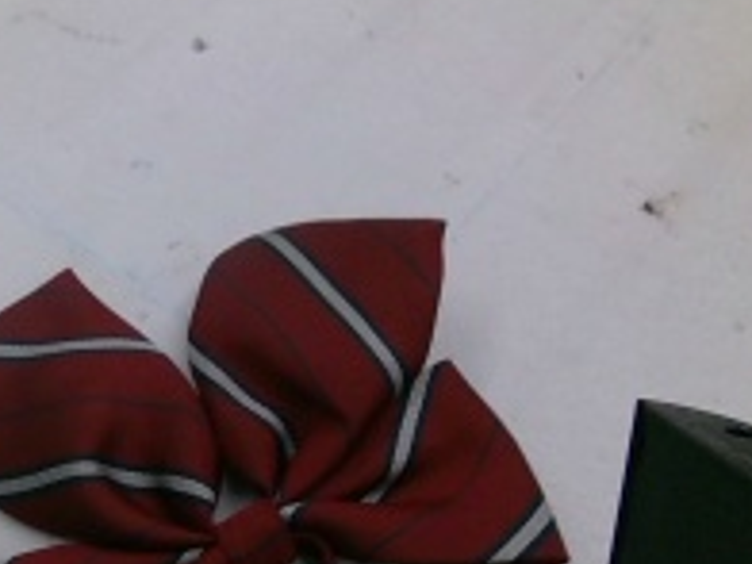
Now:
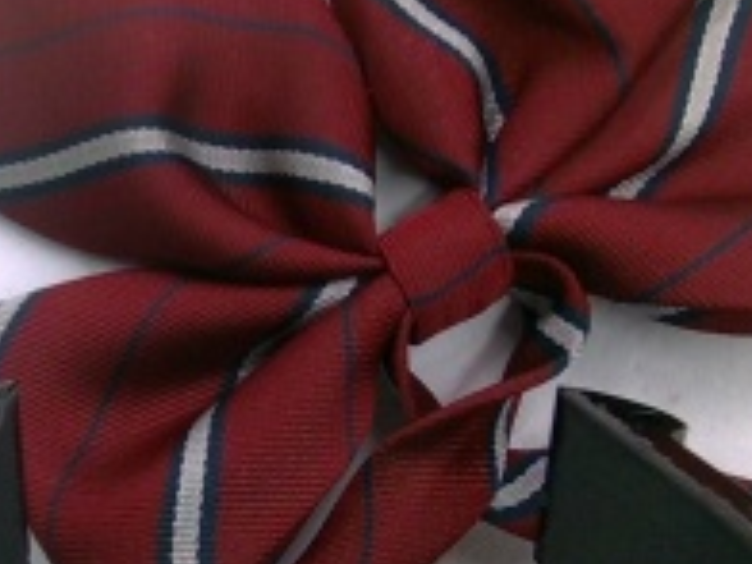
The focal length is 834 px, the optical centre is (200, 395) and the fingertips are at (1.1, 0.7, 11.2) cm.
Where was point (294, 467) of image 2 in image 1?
out of view
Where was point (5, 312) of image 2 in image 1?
out of view
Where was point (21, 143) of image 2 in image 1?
[15, 468]
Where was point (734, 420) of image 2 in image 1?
out of view
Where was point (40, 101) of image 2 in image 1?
[28, 444]
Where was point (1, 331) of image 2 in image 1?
out of view
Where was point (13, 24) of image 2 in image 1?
[17, 401]
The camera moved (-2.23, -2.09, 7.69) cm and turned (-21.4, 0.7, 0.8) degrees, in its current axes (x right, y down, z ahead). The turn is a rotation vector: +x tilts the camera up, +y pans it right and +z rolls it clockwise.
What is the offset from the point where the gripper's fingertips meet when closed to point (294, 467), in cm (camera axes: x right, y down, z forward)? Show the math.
Same point in image 1: out of view, so can't triangulate
Depth by eye ≈ 10.3 cm
Right of the camera = (x - centre x) * depth / focal length = (294 - 200) * 10.3 / 834 = 1.2 cm
Down from the camera = (y - centre y) * depth / focal length = (467 - 395) * 10.3 / 834 = 0.9 cm
From the fingertips = (right, down, depth) - fingertips = (1.2, 0.9, 10.3) - (1.1, 0.7, 11.2) = (0.1, 0.2, -0.9) cm
Between the fingers? yes
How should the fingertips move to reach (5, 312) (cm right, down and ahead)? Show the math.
Same point in image 1: out of view, so can't triangulate
Depth by eye ≈ 12.2 cm
Right of the camera = (x - centre x) * depth / focal length = (5 - 200) * 12.2 / 834 = -2.9 cm
Down from the camera = (y - centre y) * depth / focal length = (312 - 395) * 12.2 / 834 = -1.2 cm
From the fingertips = (right, down, depth) - fingertips = (-2.9, -1.2, 12.2) - (1.1, 0.7, 11.2) = (-4.0, -1.9, 1.0) cm
Between the fingers? maybe
